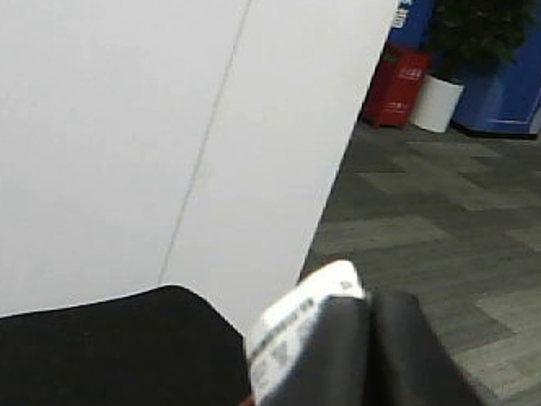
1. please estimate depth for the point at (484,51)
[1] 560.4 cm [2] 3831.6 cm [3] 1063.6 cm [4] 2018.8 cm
1
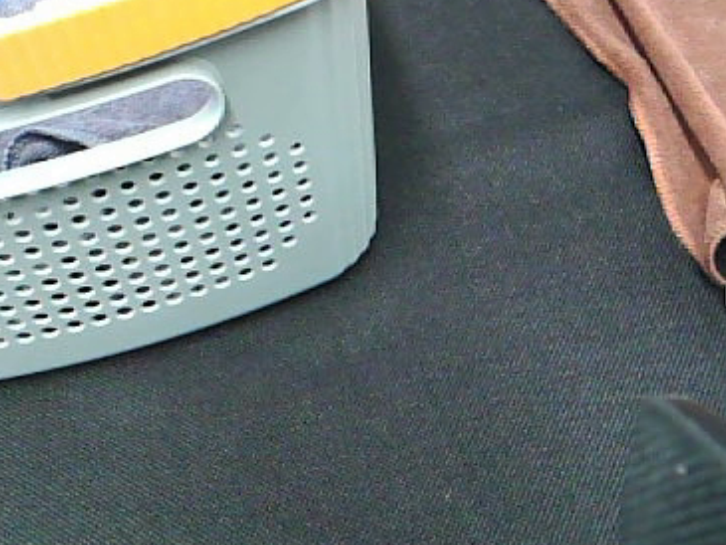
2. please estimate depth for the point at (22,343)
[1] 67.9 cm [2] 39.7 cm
2
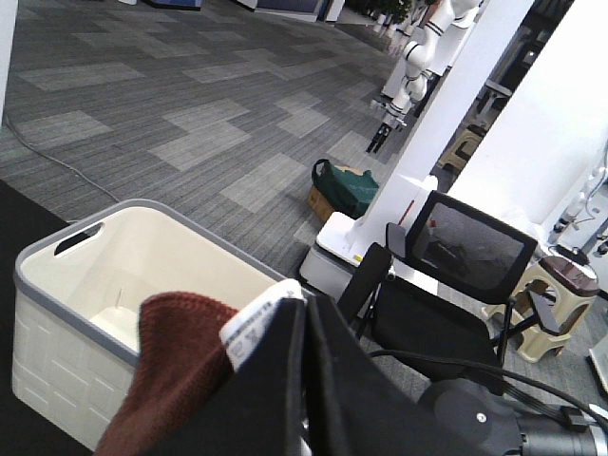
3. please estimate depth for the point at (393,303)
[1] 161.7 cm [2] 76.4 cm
1
